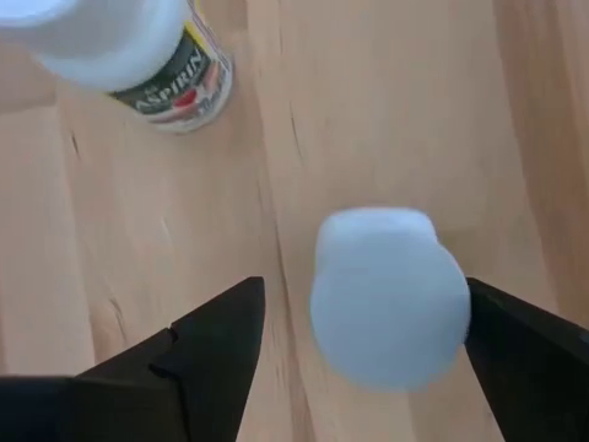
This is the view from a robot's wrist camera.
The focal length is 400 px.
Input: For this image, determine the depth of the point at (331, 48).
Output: From the viewpoint of this photo, the point at (331, 48) is 178 millimetres away.
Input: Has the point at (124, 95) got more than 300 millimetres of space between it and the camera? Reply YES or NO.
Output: NO
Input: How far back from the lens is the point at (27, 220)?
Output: From the lens, the point at (27, 220) is about 192 millimetres away.
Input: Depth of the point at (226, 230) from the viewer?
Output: In camera coordinates, the point at (226, 230) has a depth of 183 millimetres.
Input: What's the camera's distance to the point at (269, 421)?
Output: From the viewpoint of this photo, the point at (269, 421) is 180 millimetres away.
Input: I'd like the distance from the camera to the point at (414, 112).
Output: The point at (414, 112) sits 174 millimetres from the camera.
